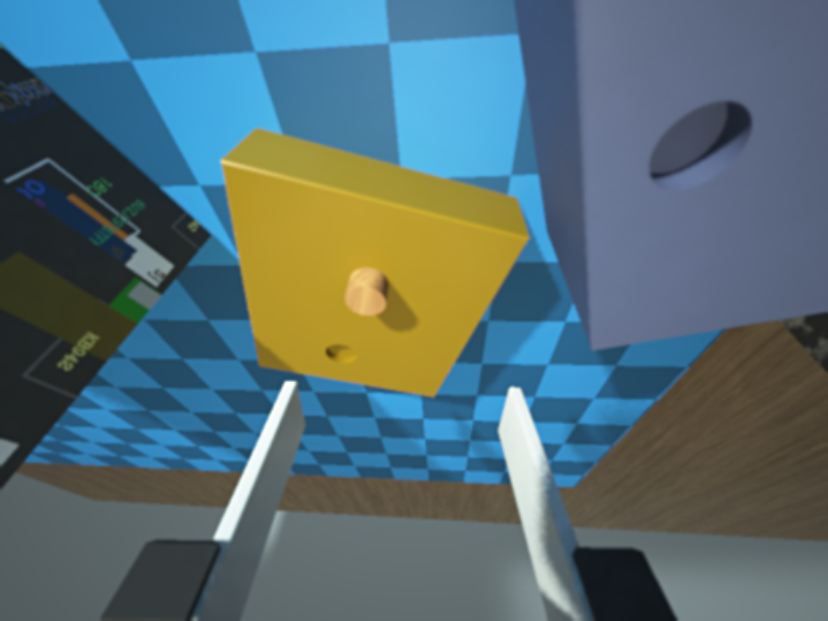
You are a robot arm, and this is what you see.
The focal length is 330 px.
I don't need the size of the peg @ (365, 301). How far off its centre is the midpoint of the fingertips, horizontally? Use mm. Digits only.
27
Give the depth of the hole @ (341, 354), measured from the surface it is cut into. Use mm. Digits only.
3
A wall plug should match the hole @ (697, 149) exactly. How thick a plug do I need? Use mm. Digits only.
13
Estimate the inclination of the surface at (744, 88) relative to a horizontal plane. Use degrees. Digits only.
0
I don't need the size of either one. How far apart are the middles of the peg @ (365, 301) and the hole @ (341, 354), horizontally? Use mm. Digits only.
46
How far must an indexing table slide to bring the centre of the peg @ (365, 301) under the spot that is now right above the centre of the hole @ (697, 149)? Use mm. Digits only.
83
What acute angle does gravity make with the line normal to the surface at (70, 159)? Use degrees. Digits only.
90
